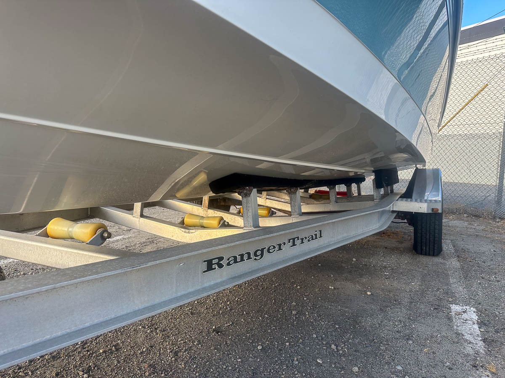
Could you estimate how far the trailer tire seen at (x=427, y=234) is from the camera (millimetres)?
2976 millimetres
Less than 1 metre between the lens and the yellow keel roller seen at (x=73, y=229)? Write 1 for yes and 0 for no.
0
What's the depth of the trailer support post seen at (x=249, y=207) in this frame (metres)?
2.018 metres
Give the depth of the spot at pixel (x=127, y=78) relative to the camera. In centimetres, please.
98.9 centimetres
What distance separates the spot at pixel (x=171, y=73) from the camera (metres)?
1.007 metres
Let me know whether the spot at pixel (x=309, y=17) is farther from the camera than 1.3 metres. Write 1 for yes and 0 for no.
0
